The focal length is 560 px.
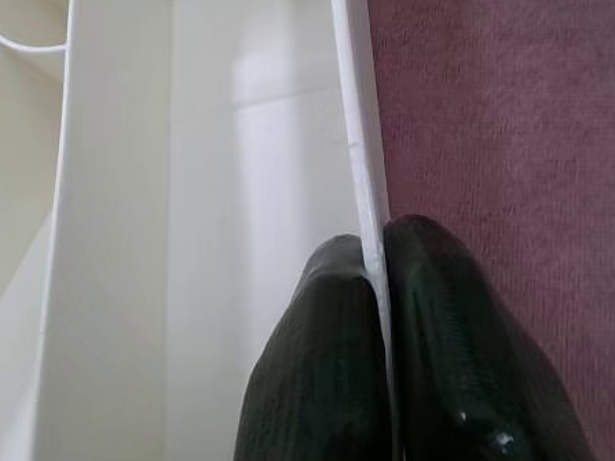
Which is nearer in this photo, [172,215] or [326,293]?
[326,293]

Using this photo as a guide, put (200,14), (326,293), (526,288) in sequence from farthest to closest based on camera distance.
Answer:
1. (200,14)
2. (526,288)
3. (326,293)

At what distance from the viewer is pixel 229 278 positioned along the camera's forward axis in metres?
0.16

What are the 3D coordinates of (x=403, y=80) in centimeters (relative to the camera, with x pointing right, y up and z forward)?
(2.8, 4.4, 16.1)

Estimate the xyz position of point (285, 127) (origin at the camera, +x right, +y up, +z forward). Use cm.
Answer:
(-0.6, 3.1, 16.5)

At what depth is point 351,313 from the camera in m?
0.07

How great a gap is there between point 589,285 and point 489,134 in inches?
1.84

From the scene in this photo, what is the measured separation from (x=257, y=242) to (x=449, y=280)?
9.4 cm

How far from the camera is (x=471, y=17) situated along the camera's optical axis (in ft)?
0.52

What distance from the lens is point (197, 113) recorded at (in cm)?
17.7

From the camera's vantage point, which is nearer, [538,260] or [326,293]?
[326,293]

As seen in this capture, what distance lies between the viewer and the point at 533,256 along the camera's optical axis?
5.46 inches

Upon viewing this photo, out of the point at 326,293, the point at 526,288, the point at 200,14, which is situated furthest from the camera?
the point at 200,14

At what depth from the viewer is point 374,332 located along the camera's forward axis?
0.220 feet

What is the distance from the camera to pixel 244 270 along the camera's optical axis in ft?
0.51

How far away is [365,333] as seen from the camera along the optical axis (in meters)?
0.07

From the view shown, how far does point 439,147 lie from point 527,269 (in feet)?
0.13

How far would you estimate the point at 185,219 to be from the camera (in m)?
0.17

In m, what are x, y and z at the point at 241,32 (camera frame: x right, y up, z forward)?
(-0.021, 0.064, 0.180)

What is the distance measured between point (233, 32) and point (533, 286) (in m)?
0.12

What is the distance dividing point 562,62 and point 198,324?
121mm

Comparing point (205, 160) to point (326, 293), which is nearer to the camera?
point (326, 293)

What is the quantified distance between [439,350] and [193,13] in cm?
16.3
